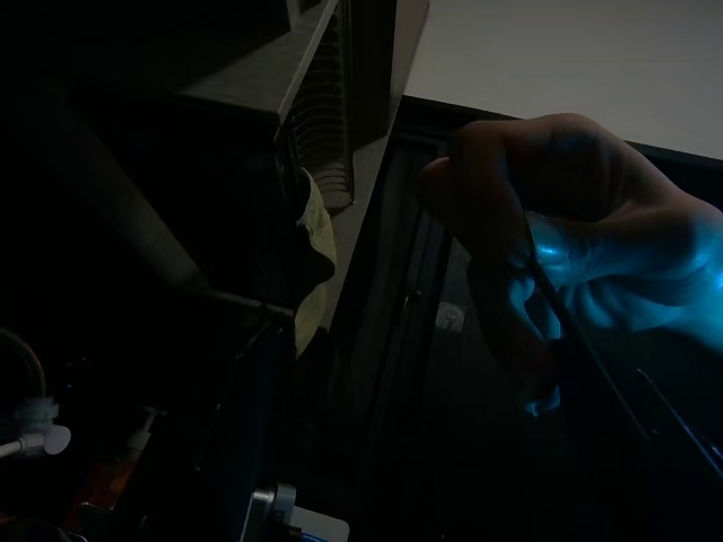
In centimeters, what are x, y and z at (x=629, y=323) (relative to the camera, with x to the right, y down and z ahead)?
(10.9, 2.3, 19.4)

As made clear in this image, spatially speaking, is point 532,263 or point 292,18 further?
point 292,18

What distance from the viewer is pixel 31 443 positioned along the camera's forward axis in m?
0.382

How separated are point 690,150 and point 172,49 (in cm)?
88.9

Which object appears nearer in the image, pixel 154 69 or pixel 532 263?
pixel 532 263

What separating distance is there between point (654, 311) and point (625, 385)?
130 mm

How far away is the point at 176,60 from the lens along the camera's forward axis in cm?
33.3

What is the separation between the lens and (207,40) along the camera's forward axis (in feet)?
1.113

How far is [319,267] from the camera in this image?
18.68 inches

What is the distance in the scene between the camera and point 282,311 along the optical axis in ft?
2.425

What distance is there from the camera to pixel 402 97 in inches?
36.01

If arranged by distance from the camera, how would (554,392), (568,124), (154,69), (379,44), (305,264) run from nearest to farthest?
(554,392) < (568,124) < (154,69) < (305,264) < (379,44)

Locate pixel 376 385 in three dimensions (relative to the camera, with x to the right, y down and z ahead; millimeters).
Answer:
(14, 189, 755)

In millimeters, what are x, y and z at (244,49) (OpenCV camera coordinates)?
(-89, -159, 336)

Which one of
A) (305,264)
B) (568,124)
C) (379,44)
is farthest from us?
(379,44)

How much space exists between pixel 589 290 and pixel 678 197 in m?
0.046

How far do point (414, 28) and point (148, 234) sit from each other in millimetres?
584

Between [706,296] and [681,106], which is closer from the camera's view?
[706,296]

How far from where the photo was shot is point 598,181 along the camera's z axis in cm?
16.1

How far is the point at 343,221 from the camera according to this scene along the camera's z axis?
795 millimetres

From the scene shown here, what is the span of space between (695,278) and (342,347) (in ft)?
2.165

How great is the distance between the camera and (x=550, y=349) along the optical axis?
12.5cm

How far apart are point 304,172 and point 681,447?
39.6cm
